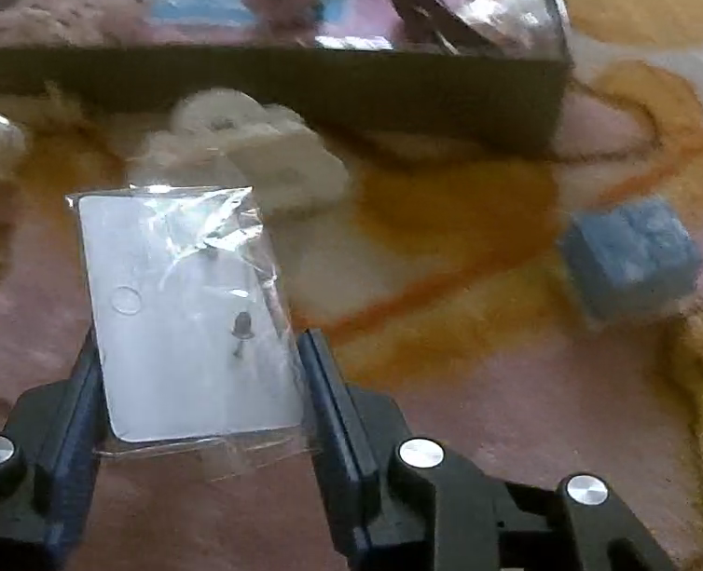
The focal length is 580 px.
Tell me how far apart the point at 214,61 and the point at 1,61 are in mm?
109

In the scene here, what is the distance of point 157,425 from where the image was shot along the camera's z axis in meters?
0.093

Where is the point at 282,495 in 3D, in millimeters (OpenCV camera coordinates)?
(-15, 54, 140)

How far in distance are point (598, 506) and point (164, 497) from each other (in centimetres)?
10.7

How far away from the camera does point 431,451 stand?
0.083 m

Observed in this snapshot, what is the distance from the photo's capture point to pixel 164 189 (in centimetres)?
12.0

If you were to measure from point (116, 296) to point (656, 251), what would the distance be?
0.488 feet

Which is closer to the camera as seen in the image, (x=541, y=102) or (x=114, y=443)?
(x=114, y=443)

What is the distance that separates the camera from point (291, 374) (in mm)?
109

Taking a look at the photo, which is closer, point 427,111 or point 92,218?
point 92,218

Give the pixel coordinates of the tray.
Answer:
(258, 88)

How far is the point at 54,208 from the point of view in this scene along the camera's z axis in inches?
7.77

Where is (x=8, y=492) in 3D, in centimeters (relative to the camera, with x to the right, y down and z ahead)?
(-4.4, 3.0, 6.4)

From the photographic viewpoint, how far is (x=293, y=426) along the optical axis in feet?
0.343

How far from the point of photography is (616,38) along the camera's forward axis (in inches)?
10.30

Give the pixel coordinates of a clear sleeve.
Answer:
[184, 326]

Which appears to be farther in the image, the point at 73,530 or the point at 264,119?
the point at 264,119

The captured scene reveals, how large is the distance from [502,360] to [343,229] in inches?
2.71

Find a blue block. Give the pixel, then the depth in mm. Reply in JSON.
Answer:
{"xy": [631, 261], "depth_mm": 155}

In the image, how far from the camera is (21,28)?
0.223 metres
